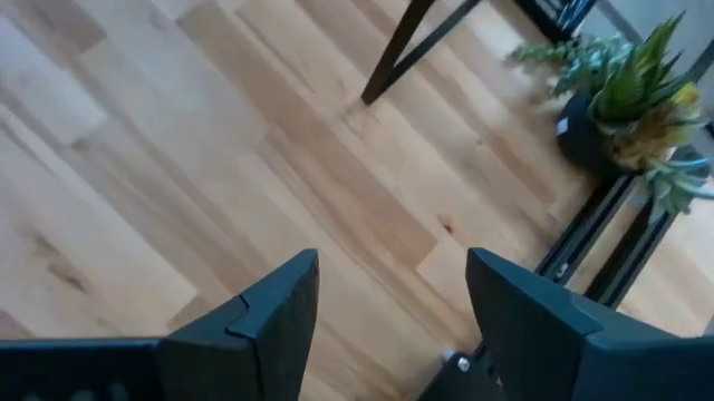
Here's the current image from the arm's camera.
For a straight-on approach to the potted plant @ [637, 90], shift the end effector 21.5 cm right and 3.7 cm up.
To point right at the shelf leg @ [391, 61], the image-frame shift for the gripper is up.
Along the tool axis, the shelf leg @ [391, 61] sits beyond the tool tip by 22.5 cm.
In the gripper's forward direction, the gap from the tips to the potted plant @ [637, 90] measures 21.5 cm.
